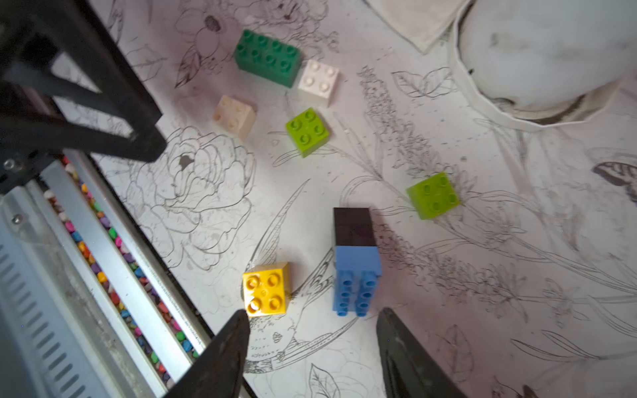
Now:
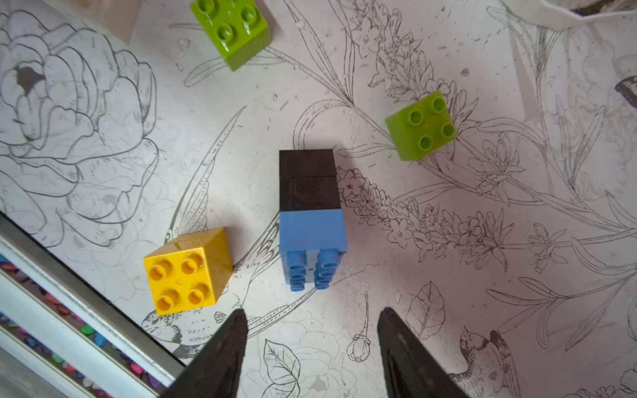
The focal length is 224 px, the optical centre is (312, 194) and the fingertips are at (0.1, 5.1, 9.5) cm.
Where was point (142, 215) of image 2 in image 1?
[233, 249]
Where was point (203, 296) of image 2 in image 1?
[278, 304]
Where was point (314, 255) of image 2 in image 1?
[359, 275]
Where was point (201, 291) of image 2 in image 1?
[277, 301]
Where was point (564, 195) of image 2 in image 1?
[569, 255]
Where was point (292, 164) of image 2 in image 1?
[342, 216]
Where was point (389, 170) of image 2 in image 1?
[411, 226]
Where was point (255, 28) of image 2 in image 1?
[321, 135]
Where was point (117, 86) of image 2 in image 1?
[233, 166]
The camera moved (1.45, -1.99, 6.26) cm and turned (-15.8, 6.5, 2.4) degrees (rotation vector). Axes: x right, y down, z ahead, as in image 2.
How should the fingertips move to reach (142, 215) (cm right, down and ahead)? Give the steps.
Same point in image 1: (233, 249)
Lens distortion: small
Without the rotation = (233, 249) rotated by (15.8, -6.5, -2.4) degrees = (207, 191)
Parallax in x = 207 − 142 = 65 px
Pixels from centre = 207 − 312 = -105 px
Depth = (focal length × move right − pixels from centre × move ahead) ÷ parallax = (224 × 1.45 − (-105) × 6.26) ÷ 65 = (324.8 − (-657.3)) ÷ 65 = 982.1 ÷ 65 = 15.1 cm
Right of the camera = (x − centre x) × depth ÷ focal length = (142 − 312) × 15.1 ÷ 224 = -11.5 cm
Down from the camera = (y − centre y) × depth ÷ focal length = (215 − 194) × 15.1 ÷ 224 = 1.4 cm
Offset = (right, down, depth) − fingertips = (-11.5, 1.4, 15.1) − (0.1, 5.1, 9.5) = (-11.6, -3.7, 5.6) cm
Between the fingers? no
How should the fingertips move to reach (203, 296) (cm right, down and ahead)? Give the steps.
Same point in image 1: (278, 304)
Lens distortion: small
Without the rotation = (278, 304) rotated by (15.8, -6.5, -2.4) degrees = (259, 238)
Parallax in y = 238 − 296 = -58 px
Pixels from centre = 238 − 194 = 44 px
Depth = (focal length × move down − pixels from centre × move ahead) ÷ parallax = (224 × (-1.99) − 44 × 6.26) ÷ (-58) = (-445.76 − 275.44) ÷ (-58) = -721.2 ÷ (-58) = 12.4 cm
Right of the camera ≈ -6.0 cm
Down from the camera ≈ 5.2 cm
Offset = (right, down, depth) − fingertips = (-6.0, 5.2, 12.4) − (0.1, 5.1, 9.5) = (-6.1, 0.1, 2.9) cm
Between the fingers? no
